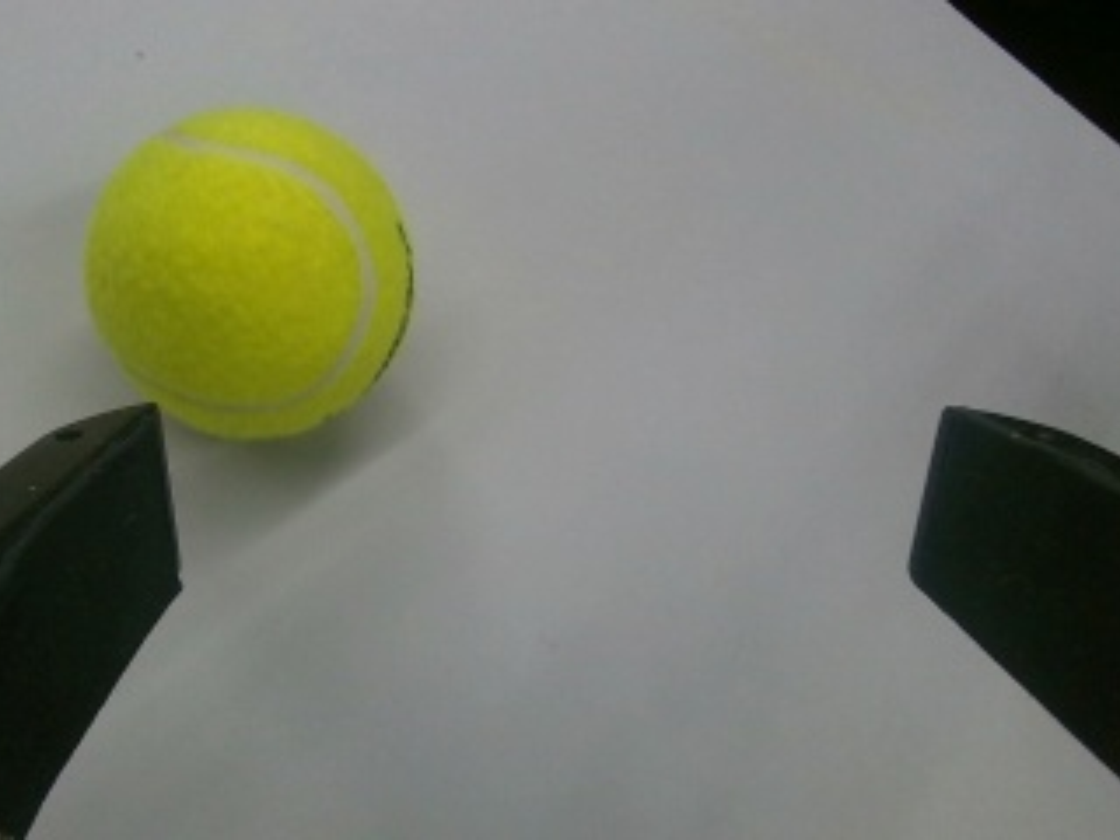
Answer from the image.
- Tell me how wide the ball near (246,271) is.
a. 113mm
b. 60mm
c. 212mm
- b
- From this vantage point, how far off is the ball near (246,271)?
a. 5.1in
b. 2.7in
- a
